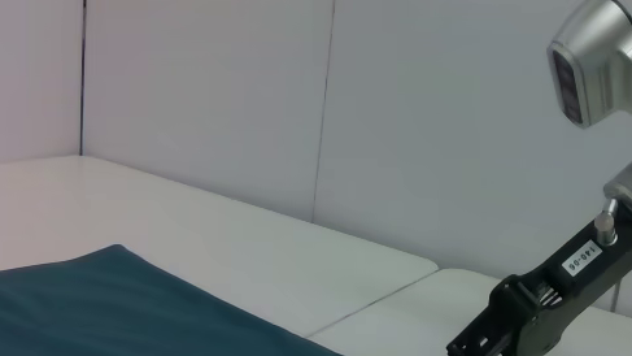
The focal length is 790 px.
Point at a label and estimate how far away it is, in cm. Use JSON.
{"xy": [588, 252], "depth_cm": 46.7}
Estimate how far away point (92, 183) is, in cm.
98.6
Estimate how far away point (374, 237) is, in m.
0.94
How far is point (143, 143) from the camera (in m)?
1.07
